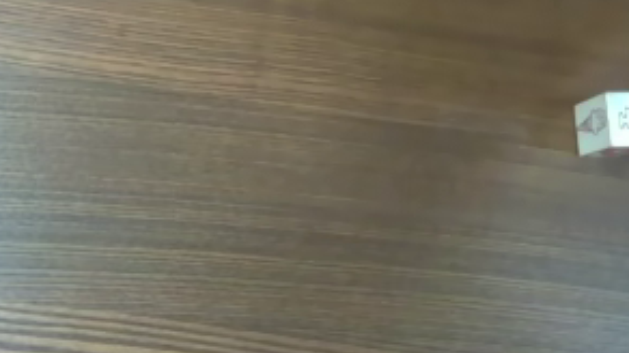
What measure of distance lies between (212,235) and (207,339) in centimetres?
5.3

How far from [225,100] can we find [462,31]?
143 millimetres

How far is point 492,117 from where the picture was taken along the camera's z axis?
1.333 feet

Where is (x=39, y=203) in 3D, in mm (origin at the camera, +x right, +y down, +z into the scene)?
(-139, 13, 341)

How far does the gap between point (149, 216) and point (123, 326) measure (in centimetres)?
5.7

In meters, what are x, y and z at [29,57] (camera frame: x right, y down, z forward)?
(-0.148, -0.062, 0.352)

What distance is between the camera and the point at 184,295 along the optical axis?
13.80 inches

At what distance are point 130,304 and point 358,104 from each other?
6.39 inches

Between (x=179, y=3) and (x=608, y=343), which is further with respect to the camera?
(x=608, y=343)

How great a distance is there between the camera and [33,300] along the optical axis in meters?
0.333

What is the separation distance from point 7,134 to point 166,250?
0.100 m

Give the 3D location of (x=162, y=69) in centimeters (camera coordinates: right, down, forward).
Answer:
(-8.1, -5.6, 36.7)

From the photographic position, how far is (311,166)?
0.377 m

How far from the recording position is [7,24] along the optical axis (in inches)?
13.84

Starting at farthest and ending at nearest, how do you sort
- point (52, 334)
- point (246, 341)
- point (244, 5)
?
point (244, 5) > point (246, 341) > point (52, 334)

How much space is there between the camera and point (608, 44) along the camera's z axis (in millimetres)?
431

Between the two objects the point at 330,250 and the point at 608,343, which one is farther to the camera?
the point at 608,343

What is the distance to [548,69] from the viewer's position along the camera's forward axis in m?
0.419

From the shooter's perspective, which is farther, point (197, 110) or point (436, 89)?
point (436, 89)

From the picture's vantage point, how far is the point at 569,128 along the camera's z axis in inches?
16.39

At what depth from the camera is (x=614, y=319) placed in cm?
40.3

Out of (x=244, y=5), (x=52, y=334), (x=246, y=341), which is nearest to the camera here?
(x=52, y=334)

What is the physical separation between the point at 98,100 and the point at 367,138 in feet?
0.476
